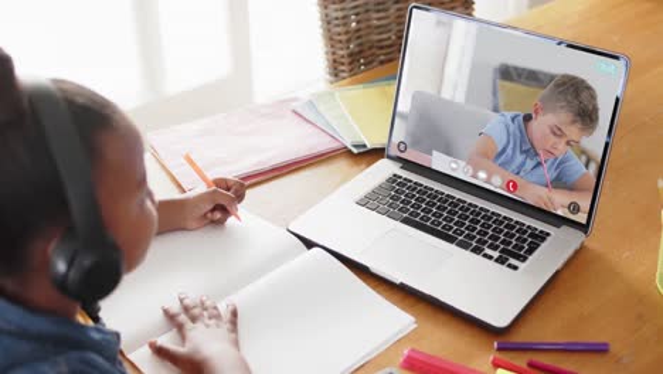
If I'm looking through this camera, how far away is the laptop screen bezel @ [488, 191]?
170 cm

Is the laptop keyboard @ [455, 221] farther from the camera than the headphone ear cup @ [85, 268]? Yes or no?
yes

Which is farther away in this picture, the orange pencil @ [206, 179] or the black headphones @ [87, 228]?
the orange pencil

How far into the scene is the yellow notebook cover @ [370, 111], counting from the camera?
194 cm

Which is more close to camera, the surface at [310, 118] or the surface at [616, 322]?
the surface at [616, 322]

